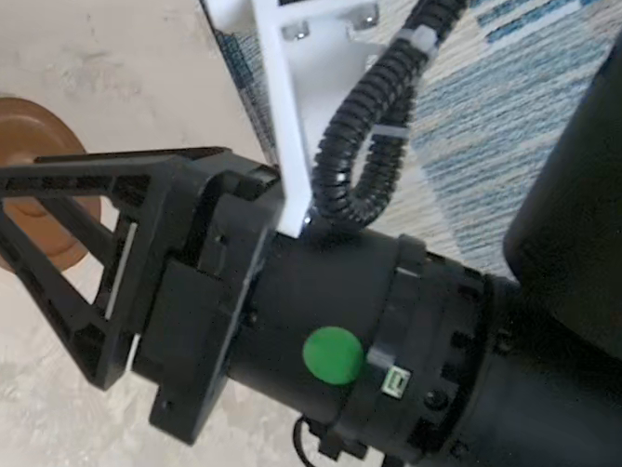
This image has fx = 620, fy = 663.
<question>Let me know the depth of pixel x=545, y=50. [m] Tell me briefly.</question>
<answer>Along the camera's viewing axis, pixel x=545, y=50 is 0.569 m out.</answer>
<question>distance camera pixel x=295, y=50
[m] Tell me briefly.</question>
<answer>Measured from the camera, pixel x=295, y=50 is 0.187 m away.</answer>
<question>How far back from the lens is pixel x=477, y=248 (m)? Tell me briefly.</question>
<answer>Pixel x=477, y=248 sits 0.625 m from the camera.</answer>
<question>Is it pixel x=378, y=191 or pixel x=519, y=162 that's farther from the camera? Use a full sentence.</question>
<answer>Between pixel x=519, y=162 and pixel x=378, y=191, the one that lies farther from the camera is pixel x=519, y=162.</answer>
